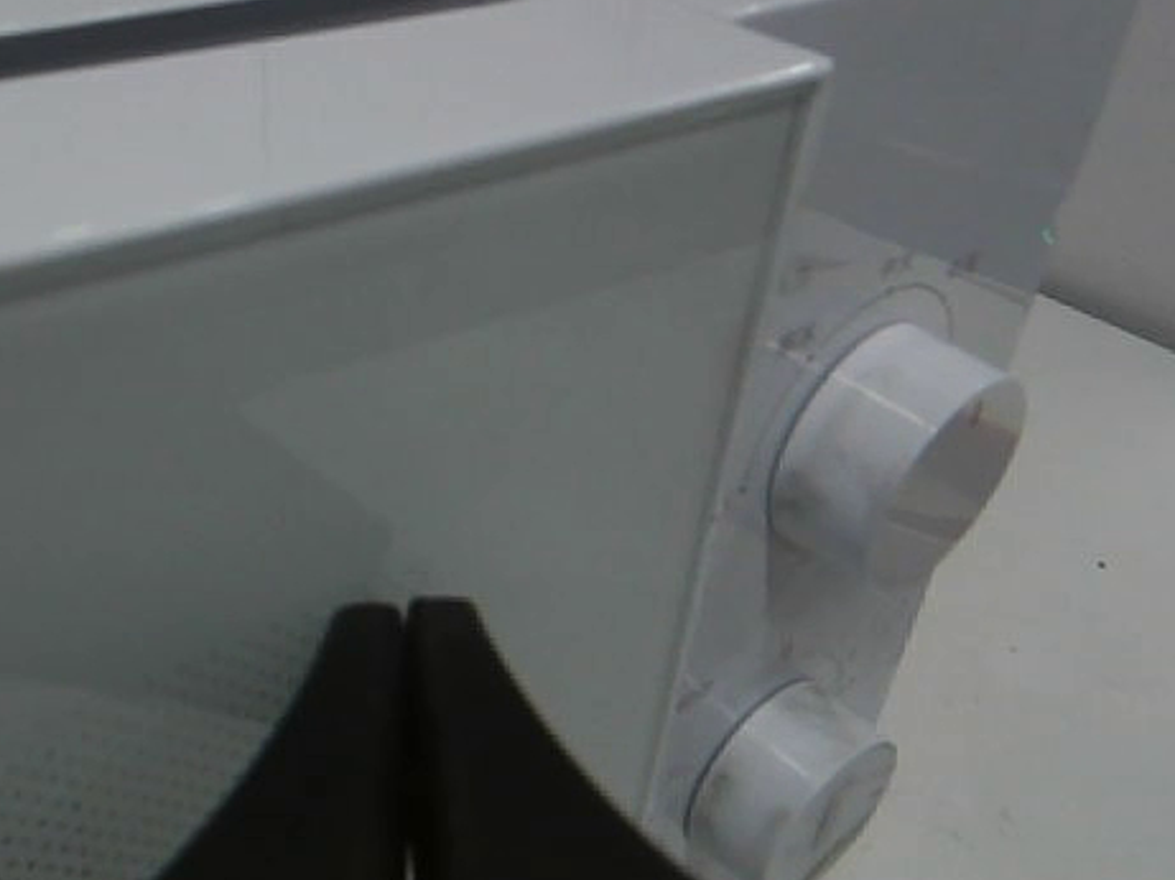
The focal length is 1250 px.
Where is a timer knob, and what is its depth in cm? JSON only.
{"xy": [796, 784], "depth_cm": 26.4}
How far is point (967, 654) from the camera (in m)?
0.424
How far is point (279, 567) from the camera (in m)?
0.117
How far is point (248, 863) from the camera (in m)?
0.076
